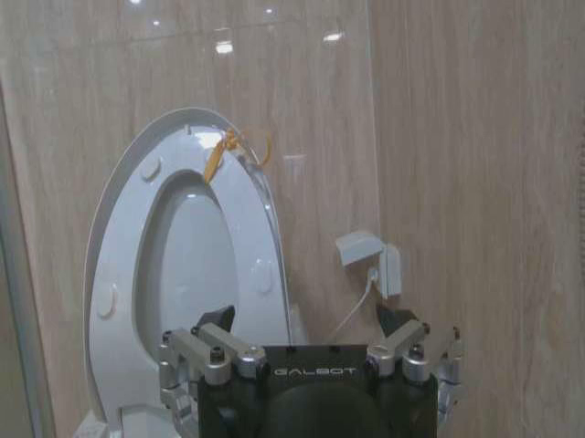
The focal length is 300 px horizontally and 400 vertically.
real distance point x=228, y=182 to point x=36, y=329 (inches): 31
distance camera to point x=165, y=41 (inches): 33
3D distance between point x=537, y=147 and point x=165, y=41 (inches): 35
